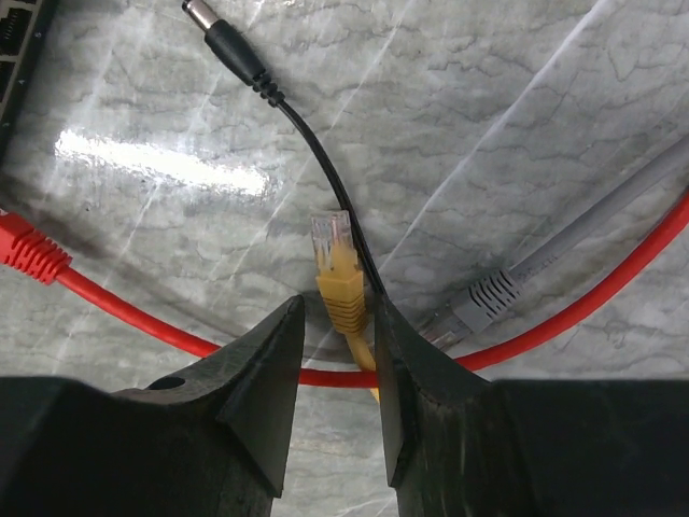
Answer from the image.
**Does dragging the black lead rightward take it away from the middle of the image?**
no

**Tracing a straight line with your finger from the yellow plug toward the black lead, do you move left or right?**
left

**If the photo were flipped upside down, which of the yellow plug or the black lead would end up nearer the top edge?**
the yellow plug

